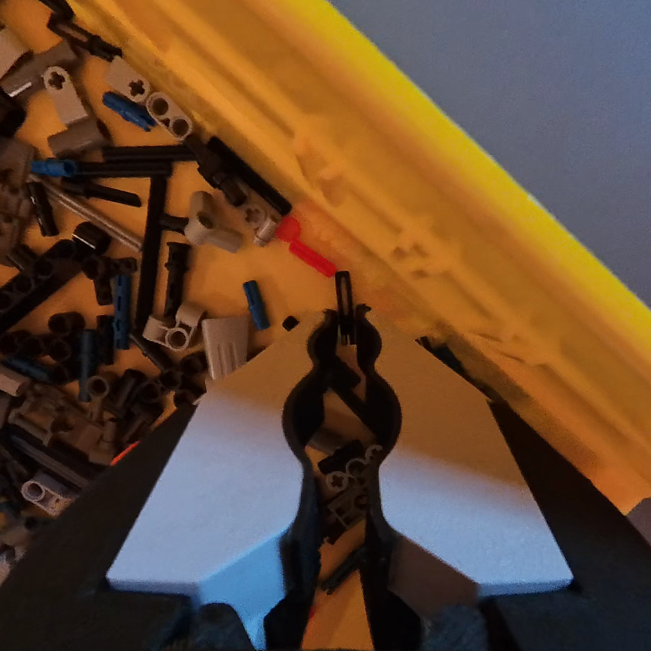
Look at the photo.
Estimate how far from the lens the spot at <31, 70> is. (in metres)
Maybe 0.150 m.
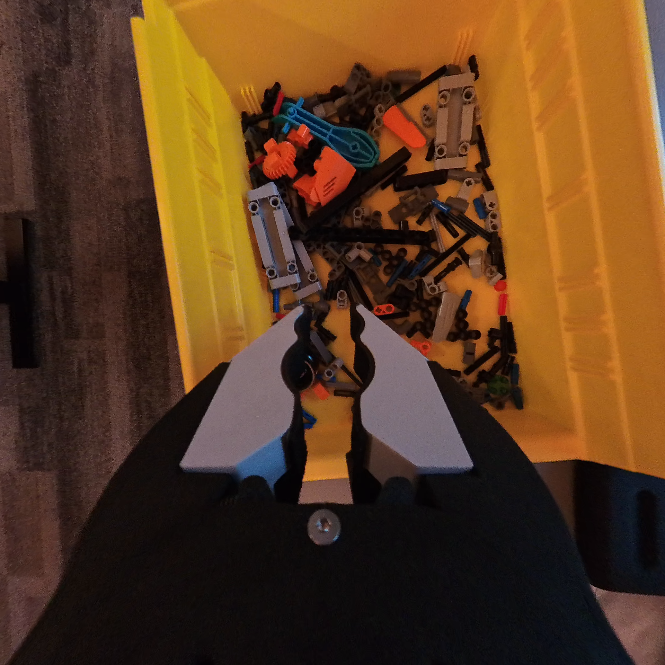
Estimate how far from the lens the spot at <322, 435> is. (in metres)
Maybe 0.216 m.
